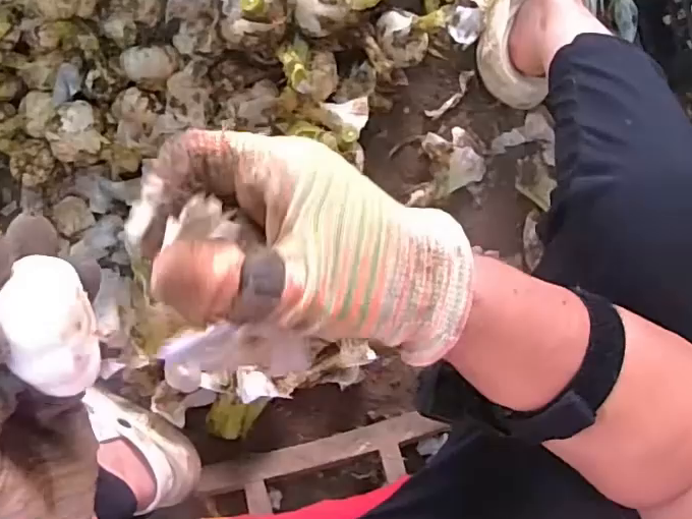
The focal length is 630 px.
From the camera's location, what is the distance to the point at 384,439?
63.5 centimetres

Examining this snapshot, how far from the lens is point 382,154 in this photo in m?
0.634

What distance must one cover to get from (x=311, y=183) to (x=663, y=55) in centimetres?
67.2

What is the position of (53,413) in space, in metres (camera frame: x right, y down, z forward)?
(-0.117, 0.068, 0.236)

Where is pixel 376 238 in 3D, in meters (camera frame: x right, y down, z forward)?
(0.011, -0.007, 0.223)

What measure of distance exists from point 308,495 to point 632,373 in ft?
1.571

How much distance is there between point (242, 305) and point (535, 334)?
119 mm

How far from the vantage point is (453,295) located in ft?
0.754

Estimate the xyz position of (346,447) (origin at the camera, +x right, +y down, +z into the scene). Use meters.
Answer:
(0.007, 0.192, 0.623)

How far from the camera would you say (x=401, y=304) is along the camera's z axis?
228 mm

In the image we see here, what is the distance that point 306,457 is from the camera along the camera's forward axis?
620 millimetres

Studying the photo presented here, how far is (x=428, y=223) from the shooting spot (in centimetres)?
24.6

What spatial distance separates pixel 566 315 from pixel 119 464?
0.439 m

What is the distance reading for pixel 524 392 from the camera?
0.850ft

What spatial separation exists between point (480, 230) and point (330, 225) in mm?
478

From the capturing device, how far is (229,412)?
0.620 metres

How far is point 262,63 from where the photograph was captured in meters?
0.573

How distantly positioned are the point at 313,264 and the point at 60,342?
8.7 cm
